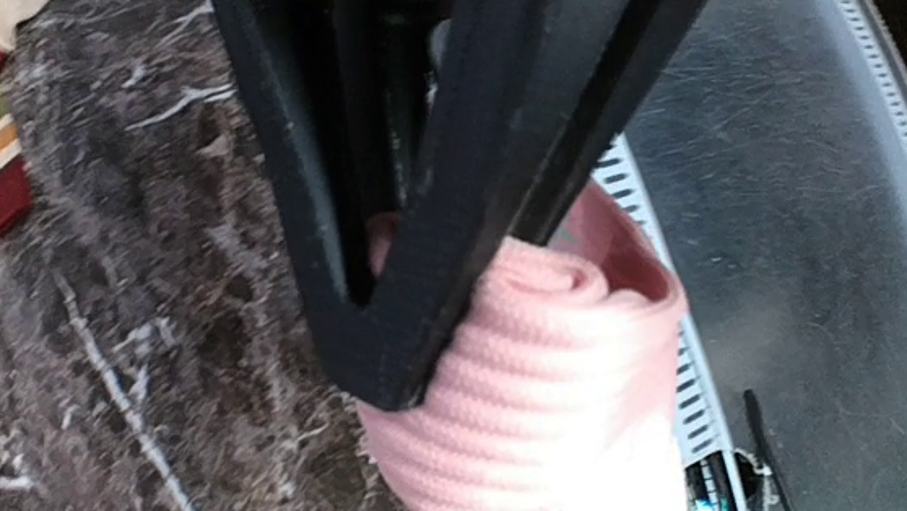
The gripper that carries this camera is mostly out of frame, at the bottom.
Getting the TCP in line with the pink fabric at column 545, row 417 takes 0.007 m right and 0.036 m up.
Judging by eye, the pink fabric is 0.067 m from the camera.
